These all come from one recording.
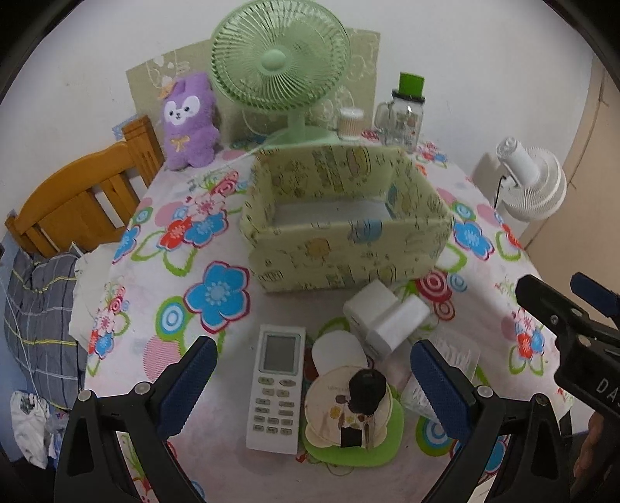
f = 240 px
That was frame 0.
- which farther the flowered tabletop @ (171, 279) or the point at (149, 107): point at (149, 107)
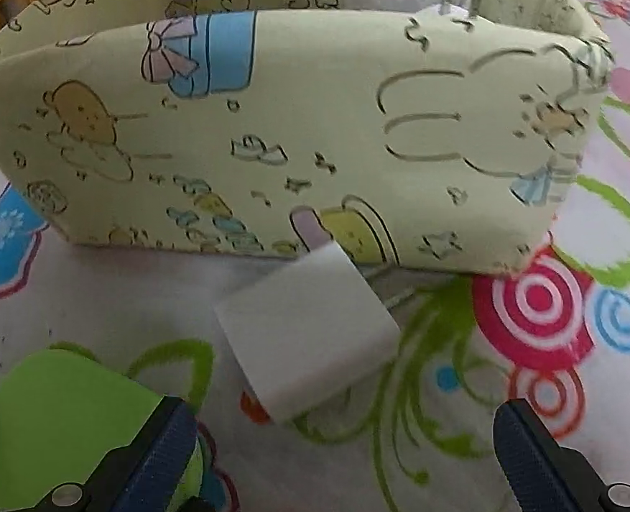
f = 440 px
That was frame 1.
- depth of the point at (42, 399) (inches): 5.0
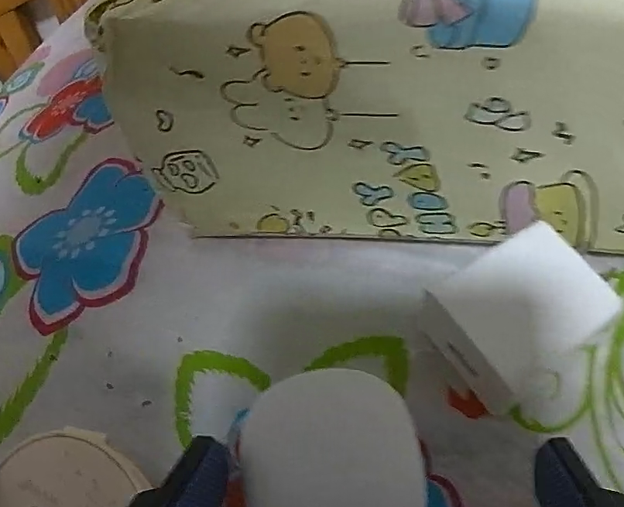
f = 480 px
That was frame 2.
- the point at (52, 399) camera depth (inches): 6.1
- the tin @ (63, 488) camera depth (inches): 4.6
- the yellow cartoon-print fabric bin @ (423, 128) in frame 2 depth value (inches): 4.7
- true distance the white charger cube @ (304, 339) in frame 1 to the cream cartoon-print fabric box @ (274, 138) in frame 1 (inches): 2.2
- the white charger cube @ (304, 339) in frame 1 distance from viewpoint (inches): 4.9
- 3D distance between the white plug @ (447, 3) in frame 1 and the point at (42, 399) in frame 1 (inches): 8.7
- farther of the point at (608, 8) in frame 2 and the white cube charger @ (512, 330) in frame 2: white cube charger @ (512, 330) in frame 2
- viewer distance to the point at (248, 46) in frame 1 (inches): 3.4
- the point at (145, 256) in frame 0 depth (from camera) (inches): 11.9
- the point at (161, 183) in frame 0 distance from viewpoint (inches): 16.6
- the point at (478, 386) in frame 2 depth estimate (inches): 5.0
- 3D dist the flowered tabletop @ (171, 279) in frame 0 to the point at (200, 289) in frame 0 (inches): 2.1
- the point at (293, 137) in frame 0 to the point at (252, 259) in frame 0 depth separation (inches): 9.2
